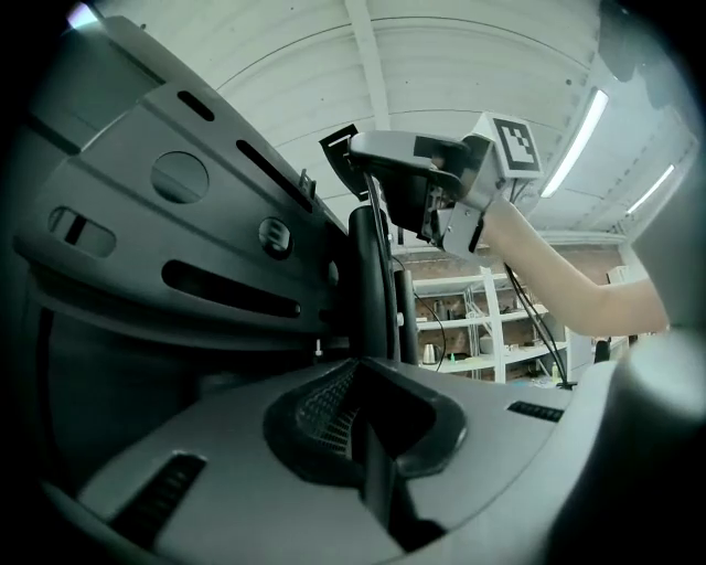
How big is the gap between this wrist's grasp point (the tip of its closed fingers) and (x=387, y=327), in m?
0.048

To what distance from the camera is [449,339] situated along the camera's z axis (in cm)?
198.1

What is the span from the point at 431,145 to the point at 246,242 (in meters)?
0.146

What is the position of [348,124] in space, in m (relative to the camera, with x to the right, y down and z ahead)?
(-0.094, -1.253, 1.078)

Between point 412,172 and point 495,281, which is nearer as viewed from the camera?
point 412,172

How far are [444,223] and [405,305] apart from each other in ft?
0.827

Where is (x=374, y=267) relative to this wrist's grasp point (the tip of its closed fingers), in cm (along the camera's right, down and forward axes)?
(0.7, -6.3, 5.5)

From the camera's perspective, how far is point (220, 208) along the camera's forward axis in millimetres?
70

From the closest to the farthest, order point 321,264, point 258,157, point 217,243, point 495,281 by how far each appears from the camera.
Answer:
1. point 217,243
2. point 258,157
3. point 321,264
4. point 495,281

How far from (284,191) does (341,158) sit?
1.375 feet

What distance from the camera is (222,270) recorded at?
6.8 centimetres

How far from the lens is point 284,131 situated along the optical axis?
1.089m

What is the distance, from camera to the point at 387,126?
99.7cm

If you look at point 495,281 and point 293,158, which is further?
point 495,281

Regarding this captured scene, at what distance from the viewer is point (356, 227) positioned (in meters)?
0.184

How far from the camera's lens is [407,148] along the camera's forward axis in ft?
0.345

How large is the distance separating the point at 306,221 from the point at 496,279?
6.973 feet

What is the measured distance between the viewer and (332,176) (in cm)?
155.8

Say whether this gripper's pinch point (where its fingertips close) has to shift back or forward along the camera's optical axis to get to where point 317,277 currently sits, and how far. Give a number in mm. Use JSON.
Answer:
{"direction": "forward", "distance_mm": 31}

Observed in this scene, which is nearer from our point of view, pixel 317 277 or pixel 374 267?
pixel 317 277

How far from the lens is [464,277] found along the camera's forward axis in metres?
1.580

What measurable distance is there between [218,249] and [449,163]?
6.71 inches

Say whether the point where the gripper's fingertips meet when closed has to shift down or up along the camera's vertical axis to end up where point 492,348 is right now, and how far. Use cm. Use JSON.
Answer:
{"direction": "down", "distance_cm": 78.2}

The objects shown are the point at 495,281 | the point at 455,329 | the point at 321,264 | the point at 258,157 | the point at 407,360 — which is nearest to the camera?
the point at 258,157

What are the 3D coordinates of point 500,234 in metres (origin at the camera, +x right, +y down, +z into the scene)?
(0.143, -0.044, 0.138)

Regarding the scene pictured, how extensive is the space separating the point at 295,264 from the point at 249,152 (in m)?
0.090

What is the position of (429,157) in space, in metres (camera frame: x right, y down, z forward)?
(0.053, -0.092, 0.106)
